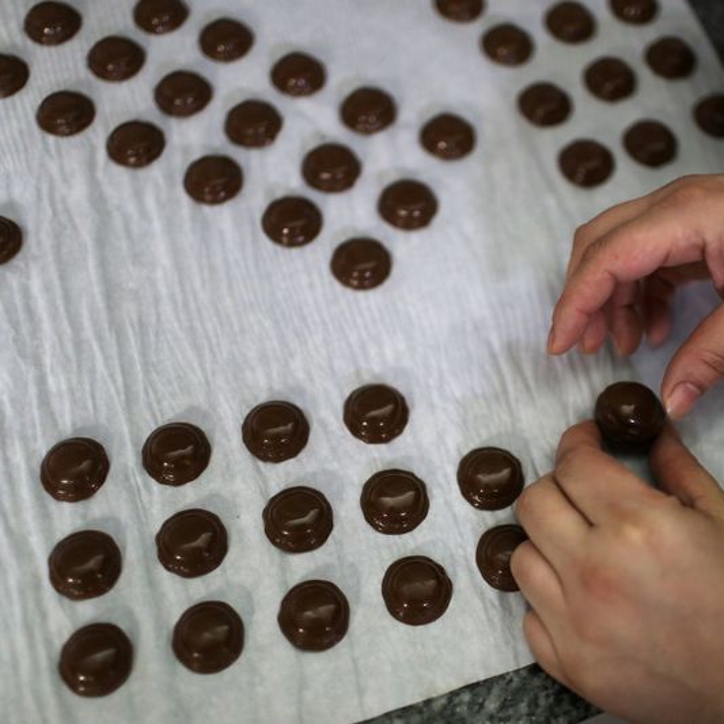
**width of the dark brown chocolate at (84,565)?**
That'd be about 2.9 cm.

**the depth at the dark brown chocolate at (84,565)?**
It's roughly 56.4 cm from the lens.

